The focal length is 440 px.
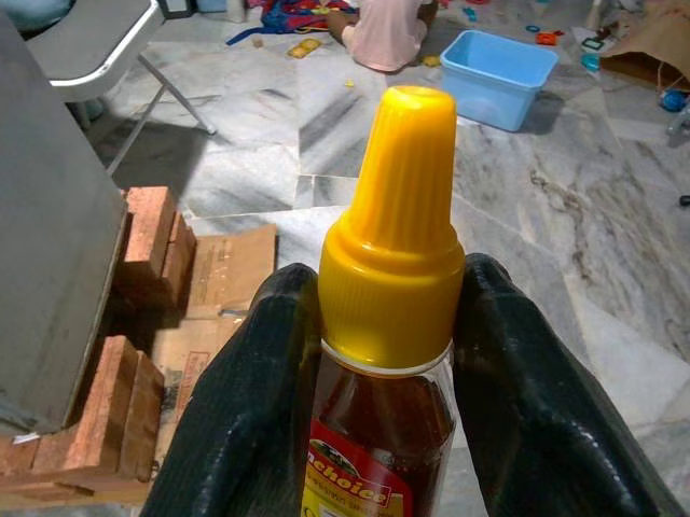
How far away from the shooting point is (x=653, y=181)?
3.970 feet

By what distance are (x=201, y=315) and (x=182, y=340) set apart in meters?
0.066

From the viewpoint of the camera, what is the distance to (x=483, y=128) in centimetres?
133.9

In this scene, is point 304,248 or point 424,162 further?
point 304,248

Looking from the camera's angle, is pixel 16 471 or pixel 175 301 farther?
pixel 175 301

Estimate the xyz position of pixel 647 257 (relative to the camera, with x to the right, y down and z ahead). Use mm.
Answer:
(735, 16, 1052)

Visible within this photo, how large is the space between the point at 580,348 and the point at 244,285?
736 millimetres

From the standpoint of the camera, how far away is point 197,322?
3.024 feet

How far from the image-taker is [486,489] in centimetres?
7.7

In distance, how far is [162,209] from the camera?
0.881 m

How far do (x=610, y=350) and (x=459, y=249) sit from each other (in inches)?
39.90

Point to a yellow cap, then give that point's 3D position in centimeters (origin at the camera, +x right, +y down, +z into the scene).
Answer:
(394, 247), at (0.8, -0.1, 6.9)

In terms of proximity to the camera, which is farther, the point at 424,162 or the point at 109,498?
the point at 109,498

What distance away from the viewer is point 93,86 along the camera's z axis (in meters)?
0.803

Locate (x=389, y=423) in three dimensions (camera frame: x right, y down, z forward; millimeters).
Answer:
(9, 34, 85)

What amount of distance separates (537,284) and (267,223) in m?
0.665

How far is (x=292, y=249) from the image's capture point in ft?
3.456

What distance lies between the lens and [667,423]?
0.827 metres
